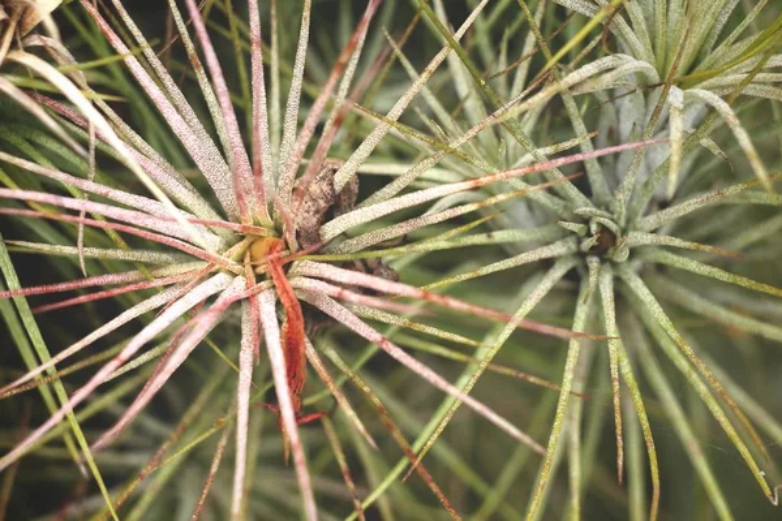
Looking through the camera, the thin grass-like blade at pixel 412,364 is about 11in away.
